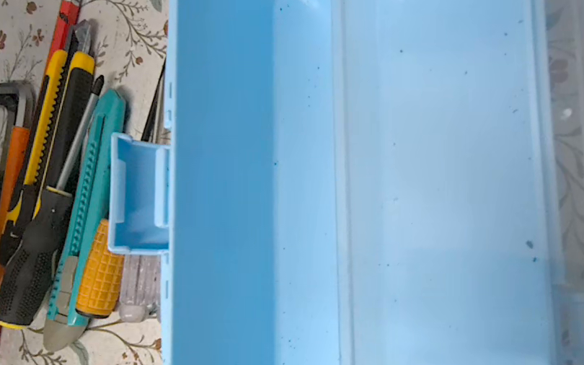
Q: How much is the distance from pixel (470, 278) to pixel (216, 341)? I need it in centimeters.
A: 11.9
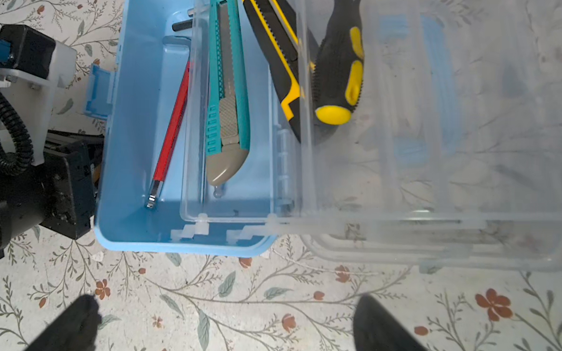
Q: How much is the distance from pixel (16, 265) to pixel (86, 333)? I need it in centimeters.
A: 36.1
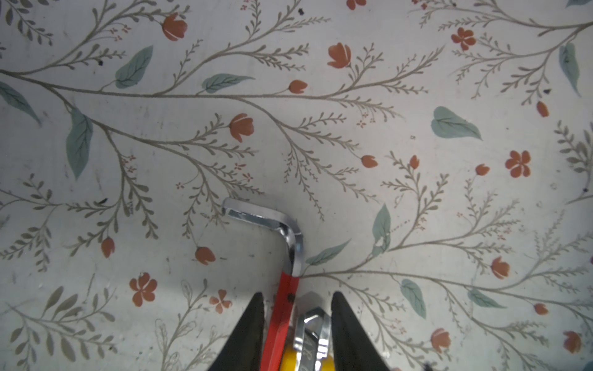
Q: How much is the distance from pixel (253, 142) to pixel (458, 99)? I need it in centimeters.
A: 13.1
